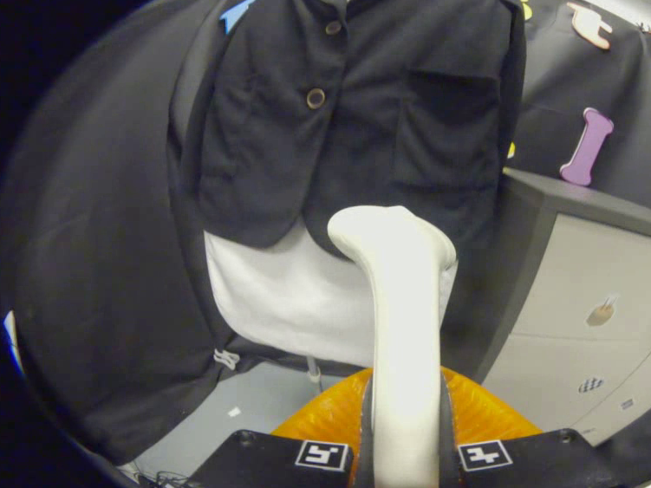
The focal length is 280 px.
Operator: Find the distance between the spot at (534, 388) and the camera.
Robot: 0.248 m.
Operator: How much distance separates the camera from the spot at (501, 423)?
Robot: 0.069 m.
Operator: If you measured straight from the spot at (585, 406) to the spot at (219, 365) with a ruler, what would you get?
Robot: 1.534 m.
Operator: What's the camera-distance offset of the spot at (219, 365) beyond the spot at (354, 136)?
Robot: 1.044 m.
